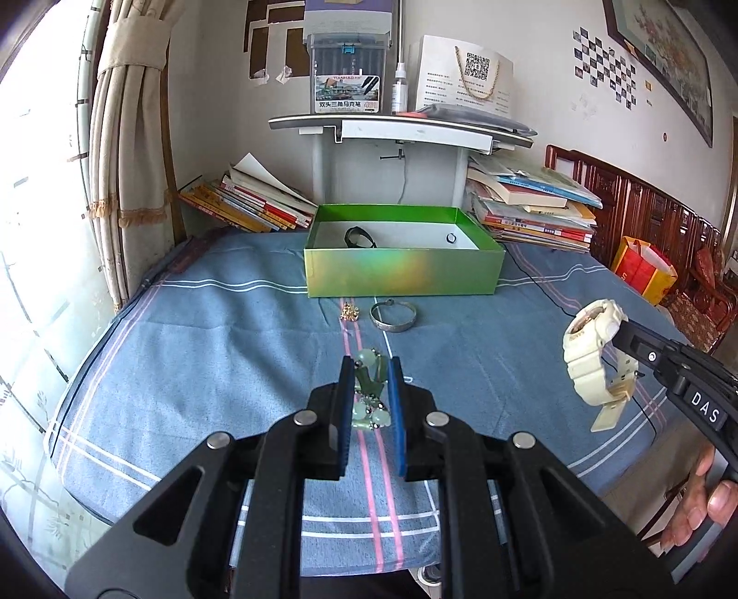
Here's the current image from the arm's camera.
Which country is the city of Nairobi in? Nairobi is in Kenya.
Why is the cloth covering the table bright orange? It's blue, not orange.
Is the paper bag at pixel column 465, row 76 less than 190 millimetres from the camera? No
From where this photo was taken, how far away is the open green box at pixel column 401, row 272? 372 millimetres
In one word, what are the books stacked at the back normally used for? Reading
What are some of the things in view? Open box, books, curtain, framed picture, wooden bench
